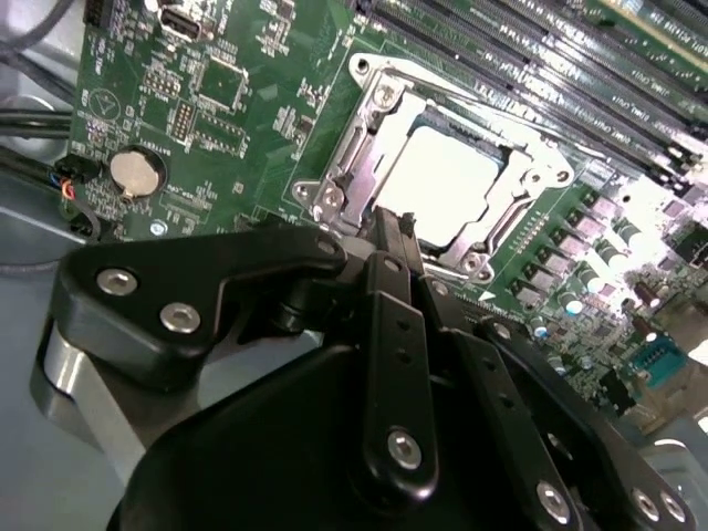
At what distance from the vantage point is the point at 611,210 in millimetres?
182

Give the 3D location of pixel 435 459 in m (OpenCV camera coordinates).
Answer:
(0.012, 0.029, 0.064)

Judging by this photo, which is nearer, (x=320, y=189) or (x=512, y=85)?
(x=512, y=85)

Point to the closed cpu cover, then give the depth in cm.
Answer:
(365,166), 17.5 cm

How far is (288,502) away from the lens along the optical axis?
0.057 m

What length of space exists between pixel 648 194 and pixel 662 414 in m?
0.115

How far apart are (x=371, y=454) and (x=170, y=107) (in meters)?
0.161

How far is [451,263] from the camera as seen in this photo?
7.83 inches

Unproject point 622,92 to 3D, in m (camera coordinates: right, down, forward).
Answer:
(0.101, -0.064, 0.162)

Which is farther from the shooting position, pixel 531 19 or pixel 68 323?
pixel 531 19

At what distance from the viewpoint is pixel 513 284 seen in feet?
0.693

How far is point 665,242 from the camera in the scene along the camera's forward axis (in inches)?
7.78

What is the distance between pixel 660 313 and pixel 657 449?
6.5 centimetres

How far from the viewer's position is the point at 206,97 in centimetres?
17.0

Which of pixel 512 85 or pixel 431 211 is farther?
pixel 431 211

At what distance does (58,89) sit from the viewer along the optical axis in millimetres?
181

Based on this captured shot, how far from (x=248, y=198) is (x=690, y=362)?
0.230 meters

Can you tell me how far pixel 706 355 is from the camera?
0.194m
